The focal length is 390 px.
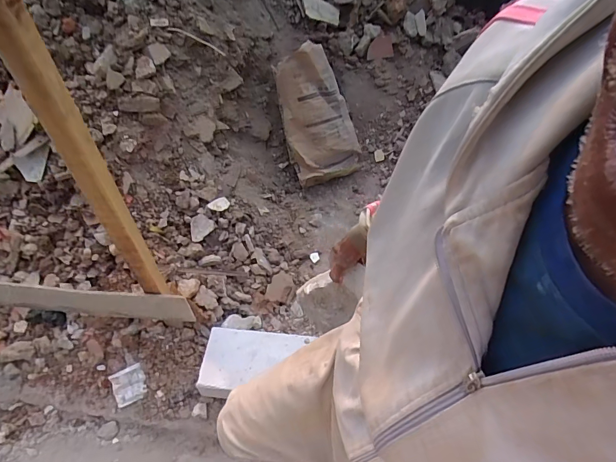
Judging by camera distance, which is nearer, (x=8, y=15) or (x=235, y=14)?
(x=8, y=15)

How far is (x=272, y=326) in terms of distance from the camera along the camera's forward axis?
147.0 centimetres

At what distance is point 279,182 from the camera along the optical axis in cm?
193.5

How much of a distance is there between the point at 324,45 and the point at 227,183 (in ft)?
3.777

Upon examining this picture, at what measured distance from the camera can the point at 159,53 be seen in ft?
4.843

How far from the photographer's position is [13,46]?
58.3cm

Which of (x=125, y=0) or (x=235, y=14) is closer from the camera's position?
(x=125, y=0)

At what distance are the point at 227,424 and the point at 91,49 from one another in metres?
1.460

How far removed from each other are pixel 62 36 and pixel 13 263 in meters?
0.868

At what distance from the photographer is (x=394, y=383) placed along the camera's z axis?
0.304m

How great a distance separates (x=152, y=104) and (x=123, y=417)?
1091 mm

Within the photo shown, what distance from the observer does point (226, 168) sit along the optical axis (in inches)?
67.96

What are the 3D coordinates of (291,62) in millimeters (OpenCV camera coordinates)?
(-74, -744, 1712)

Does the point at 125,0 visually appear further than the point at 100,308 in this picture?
Yes

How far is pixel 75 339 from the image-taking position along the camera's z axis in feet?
4.528

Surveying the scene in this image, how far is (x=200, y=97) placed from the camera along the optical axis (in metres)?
1.660

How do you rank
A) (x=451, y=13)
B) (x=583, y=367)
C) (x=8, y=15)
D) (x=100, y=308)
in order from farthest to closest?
1. (x=451, y=13)
2. (x=100, y=308)
3. (x=8, y=15)
4. (x=583, y=367)

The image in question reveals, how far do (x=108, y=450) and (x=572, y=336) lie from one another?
152.1 centimetres

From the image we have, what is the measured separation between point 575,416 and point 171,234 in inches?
58.53

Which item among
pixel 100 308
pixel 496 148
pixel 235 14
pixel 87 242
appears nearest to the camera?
pixel 496 148

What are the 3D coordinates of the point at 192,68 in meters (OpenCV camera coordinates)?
(-0.476, -0.672, 1.607)

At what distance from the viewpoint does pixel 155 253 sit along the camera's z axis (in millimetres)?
1452

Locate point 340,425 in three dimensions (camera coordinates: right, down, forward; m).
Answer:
(0.040, 0.241, 0.480)
